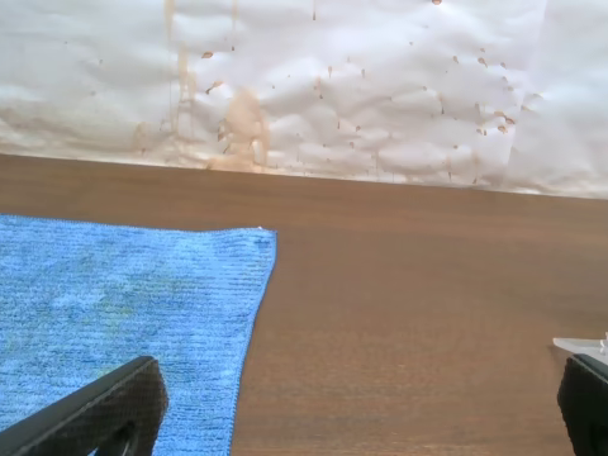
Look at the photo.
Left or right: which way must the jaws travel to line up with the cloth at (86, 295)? left
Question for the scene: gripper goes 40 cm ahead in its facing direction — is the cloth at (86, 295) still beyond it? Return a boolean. false
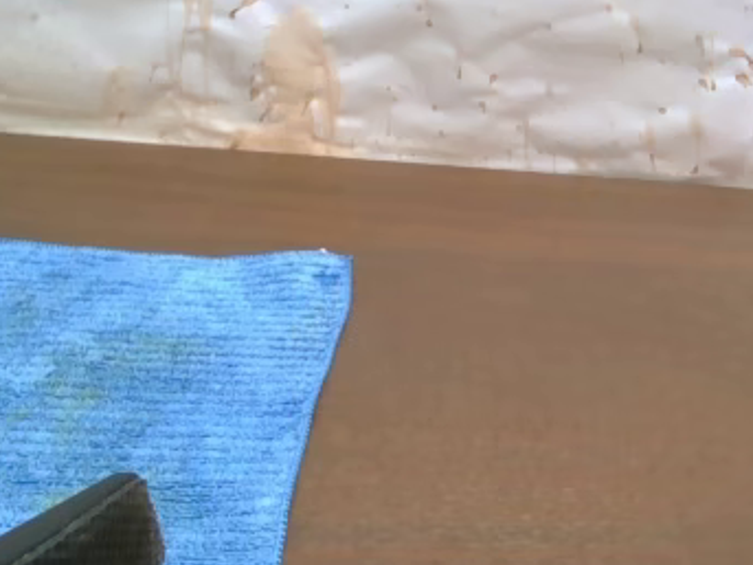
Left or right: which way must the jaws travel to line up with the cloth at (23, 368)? left
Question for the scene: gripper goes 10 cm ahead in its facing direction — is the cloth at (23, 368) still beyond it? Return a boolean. true
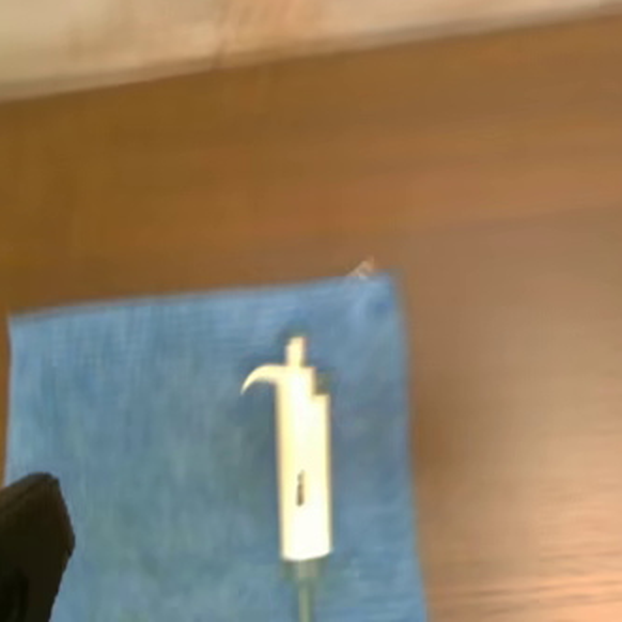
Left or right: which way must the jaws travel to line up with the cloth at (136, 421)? left
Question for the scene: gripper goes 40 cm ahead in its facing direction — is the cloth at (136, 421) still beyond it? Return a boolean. false
